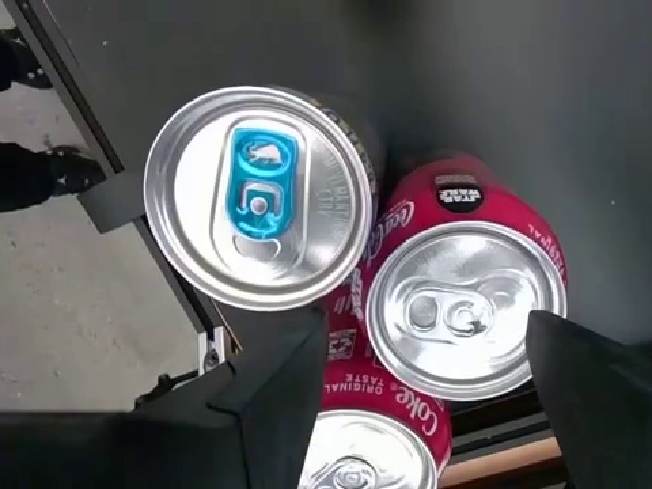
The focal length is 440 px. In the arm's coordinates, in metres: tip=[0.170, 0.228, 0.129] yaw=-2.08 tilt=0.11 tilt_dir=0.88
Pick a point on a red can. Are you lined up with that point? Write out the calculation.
Red can: at (466, 315)
Where the gripper would land: (430, 297)
Error right in the picture: about 0.011 m
Error up in the picture: about -0.005 m
Picture right, in the arm's axes = (cos(yaw), sin(yaw)) = (cos(-2.08), sin(-2.08)) = (-0.487, -0.873)
Picture up, in the arm's axes = (-sin(yaw), cos(yaw)) = (0.873, -0.487)
Move = error right * picture right + error up * picture up = 0.011 * (-0.487, -0.873) + (-0.005) * (0.873, -0.487) = (-0.010, -0.007) m
New position = tip + move = (0.170, 0.228) + (-0.010, -0.007) = (0.160, 0.221) m
Length of the move = sqrt((-0.010)^2 + (-0.007)^2) = 0.012 m
Lined up (within 0.02 m)? 0.012 < 0.02, so yes
